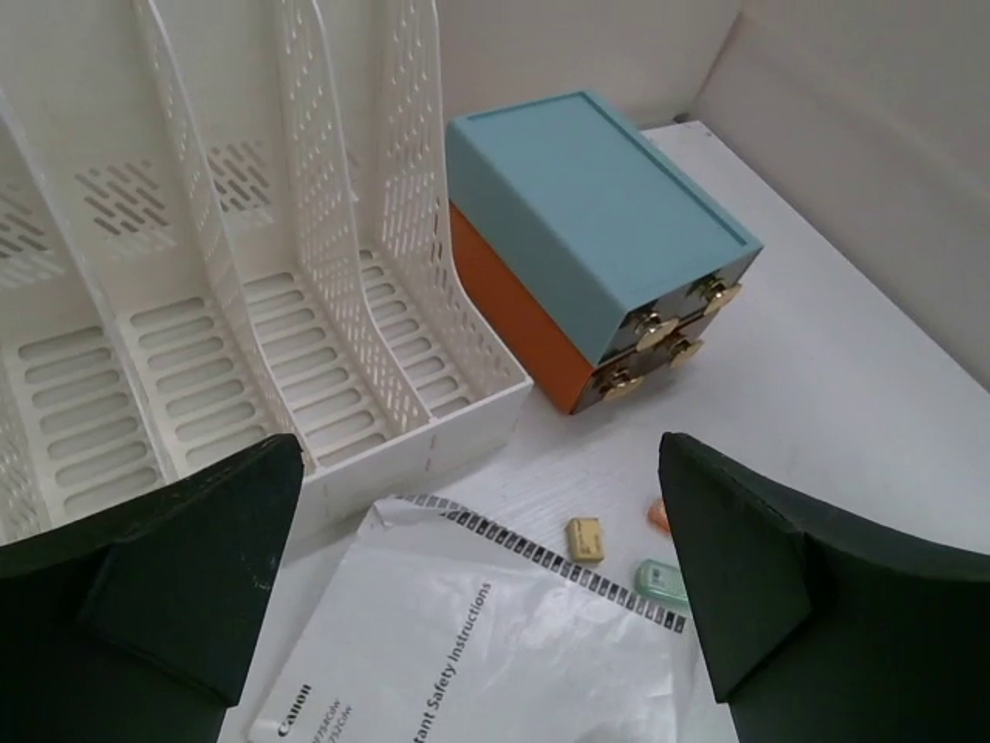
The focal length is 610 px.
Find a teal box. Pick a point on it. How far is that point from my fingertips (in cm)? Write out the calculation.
Where the fingertips would meet: pixel (475, 446), depth ≈ 14.9 cm
Teal box: pixel (627, 254), depth ≈ 45.0 cm
Ahead = object depth - fingertip depth = 45.0 - 14.9 = 30.1 cm
Right of the fingertips ≈ 10.1 cm
Down from the fingertips ≈ -11.0 cm
Distance = √(ahead² + right² + down²) = √(30.1² + 10.1² + (-11.0)²) = 33.6 cm
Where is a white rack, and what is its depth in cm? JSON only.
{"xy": [266, 290], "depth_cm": 54.2}
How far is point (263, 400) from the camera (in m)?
0.478
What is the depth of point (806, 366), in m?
0.633
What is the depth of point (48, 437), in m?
0.429
